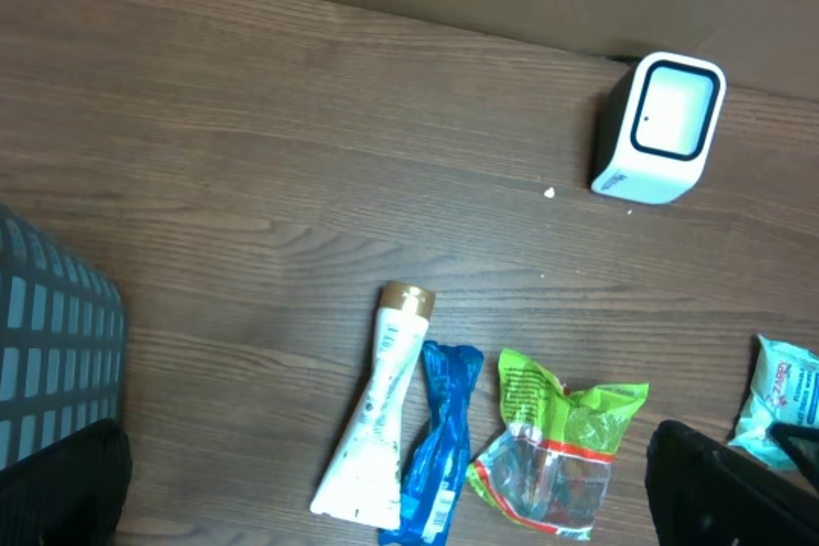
[INFO] the small packet @ <538, 475> position wrt fingertips: Right by 0.14m; down by 0.27m; forward by 0.23m
[INFO] the grey slatted basket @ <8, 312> vs the snack packet @ <450, 362> closer to fingers: The grey slatted basket
